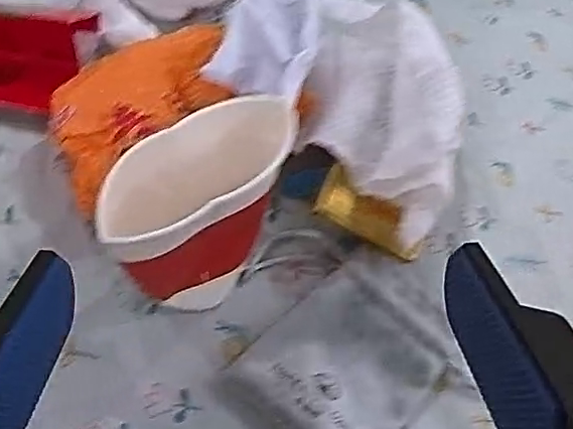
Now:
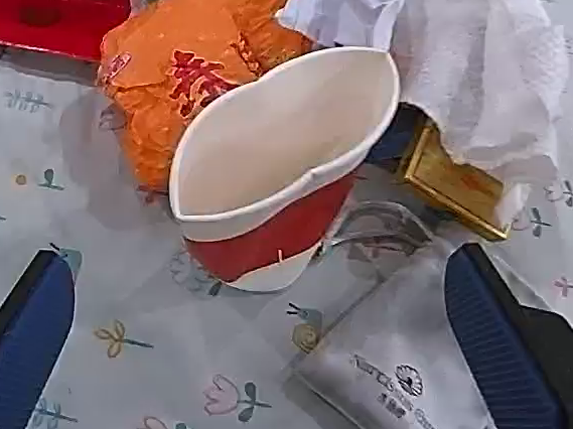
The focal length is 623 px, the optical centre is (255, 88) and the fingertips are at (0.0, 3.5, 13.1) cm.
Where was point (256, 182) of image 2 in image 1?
[169, 213]
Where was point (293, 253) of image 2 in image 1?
[217, 275]
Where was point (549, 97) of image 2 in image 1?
[442, 132]
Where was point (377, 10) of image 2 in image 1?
[287, 62]
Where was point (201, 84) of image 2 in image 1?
[137, 131]
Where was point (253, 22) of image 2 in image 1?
[186, 75]
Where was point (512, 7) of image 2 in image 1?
[416, 52]
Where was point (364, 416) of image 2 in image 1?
[284, 417]
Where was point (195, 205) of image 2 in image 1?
[117, 232]
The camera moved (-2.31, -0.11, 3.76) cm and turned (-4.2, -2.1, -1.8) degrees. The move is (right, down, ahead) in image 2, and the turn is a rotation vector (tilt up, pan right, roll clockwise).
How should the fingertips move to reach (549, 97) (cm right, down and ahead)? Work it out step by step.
Same point in image 1: (442, 132)
Lens distortion: too large to triangulate
Estimated depth ≈ 21.6 cm
Right of the camera ≈ 11.1 cm
Down from the camera ≈ 0.3 cm
Offset = (right, down, depth) - fingertips = (11.1, 0.3, 21.6) - (0.0, 3.5, 13.1) = (11.1, -3.2, 8.5) cm
Would closing now pinch that exact spot? no
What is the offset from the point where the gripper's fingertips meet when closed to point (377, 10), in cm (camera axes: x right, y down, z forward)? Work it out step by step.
Same point in image 1: (287, 62)
Lens distortion: small
With the camera's turn undone = (287, 62) rotated by (4.2, 2.1, 1.8) degrees = (312, 17)
Parallax in x = 312 - 377 = -65 px
Pixels from centre = 312 - 255 = 57 px
Depth = (focal length * move right - pixels from centre * move ahead) / parallax = (623 * (-2.31) - 57 * 3.76) / (-65) = (-1439.13 - 214.32) / (-65) = -1653.45 / (-65) = 25.4 cm
Right of the camera = (x - centre x) * depth / focal length = (377 - 255) * 25.4 / 623 = 5.0 cm
Down from the camera = (y - centre y) * depth / focal length = (10 - 88) * 25.4 / 623 = -3.2 cm
Offset = (right, down, depth) - fingertips = (5.0, -3.2, 25.4) - (0.0, 3.5, 13.1) = (5.0, -6.7, 12.3) cm
Would closing now pinch that exact spot? no
